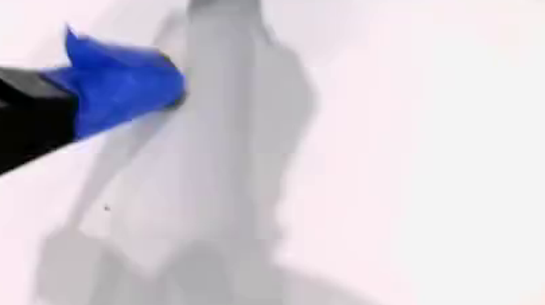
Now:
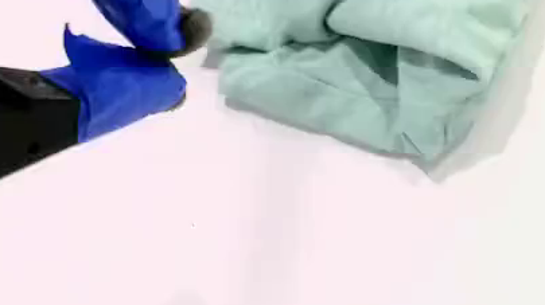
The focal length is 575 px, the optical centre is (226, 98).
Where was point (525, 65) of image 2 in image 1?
out of view
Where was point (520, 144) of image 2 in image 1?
out of view
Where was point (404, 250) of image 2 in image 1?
out of view
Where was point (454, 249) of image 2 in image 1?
out of view
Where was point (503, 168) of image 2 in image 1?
out of view
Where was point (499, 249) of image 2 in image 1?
out of view
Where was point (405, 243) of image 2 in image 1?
out of view
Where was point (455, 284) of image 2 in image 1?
out of view
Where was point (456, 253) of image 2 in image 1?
out of view
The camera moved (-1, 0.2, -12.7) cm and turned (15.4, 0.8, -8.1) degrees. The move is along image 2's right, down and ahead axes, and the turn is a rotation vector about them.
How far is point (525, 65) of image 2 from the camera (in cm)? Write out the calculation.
In image 1: out of view, so can't triangulate
Depth by eye ≈ 19.1 cm
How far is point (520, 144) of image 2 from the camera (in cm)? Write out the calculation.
In image 1: out of view, so can't triangulate
Depth by eye ≈ 18.0 cm
